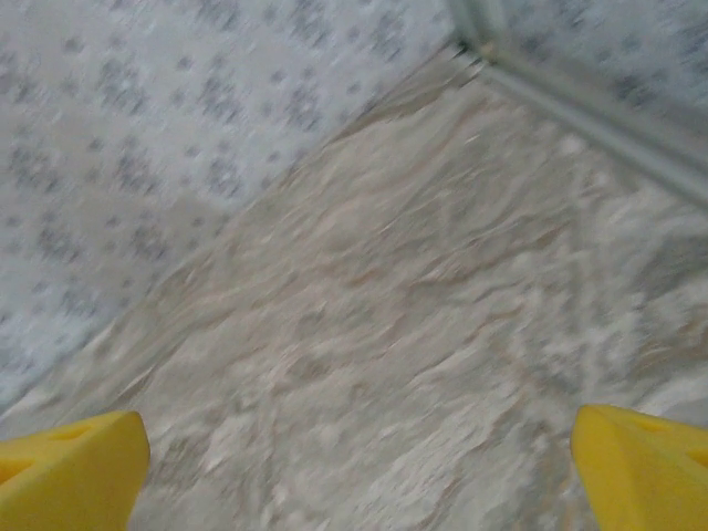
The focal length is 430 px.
Input: Which object has the greater depth, the surface at (518,214) or the surface at (70,162)?
A: the surface at (70,162) B: the surface at (518,214)
Output: A: the surface at (70,162)
Input: What distance is there between the surface at (23,513) and the surface at (518,214)?
A: 52.3cm B: 30.2cm
Output: B: 30.2cm
Input: what depth is the surface at (401,475) at
A: 40.3cm B: 25.8cm
Output: B: 25.8cm
Input: Between the surface at (68,471) and the surface at (617,191), which is further from where the shot was taken?
A: the surface at (617,191) B: the surface at (68,471)
Output: A: the surface at (617,191)
Input: Give me the direct distance from the surface at (617,191) to the surface at (68,471).
A: 31.0cm B: 10.5cm C: 21.6cm D: 15.1cm
Output: A: 31.0cm
Input: Of the surface at (23,513) and the surface at (381,499), which has the smaller depth?
A: the surface at (23,513) B: the surface at (381,499)
Output: A: the surface at (23,513)
